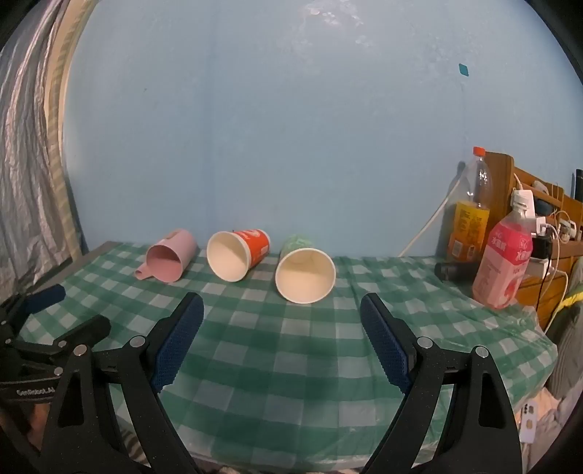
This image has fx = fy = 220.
Less than 50cm between the lens and the red paper cup located at x=237, y=253? True or false? true
Less than 70cm between the lens and the orange-capped bottle located at x=470, y=222? True or false? true
Less than 60cm between the lens and the surface at x=160, y=278? True or false? true
Less than 20cm between the lens and the surface at x=287, y=159? True or false? false
Less than 10cm between the lens and the surface at x=284, y=349? True or false? false
Less than 34cm between the lens and the surface at x=216, y=334? True or false? true
what is distance of the surface at x=320, y=159 to the camera
Tell me briefly. About 40.7cm from the camera.
I'd like the distance from the camera to the surface at x=390, y=105. Tell me briefly. Roughly 35.1cm.
